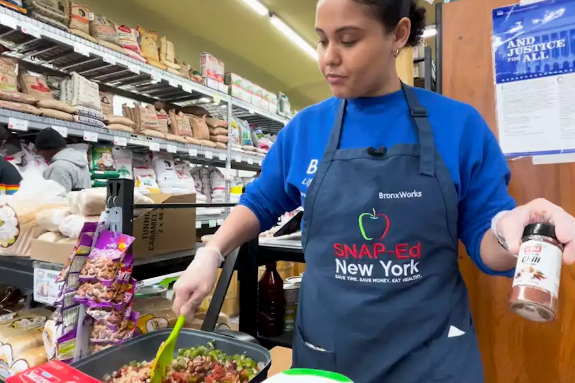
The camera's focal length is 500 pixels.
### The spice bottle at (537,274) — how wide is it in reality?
5.4 cm

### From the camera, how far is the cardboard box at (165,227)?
113.3 cm

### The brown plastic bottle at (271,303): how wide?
7.2 cm

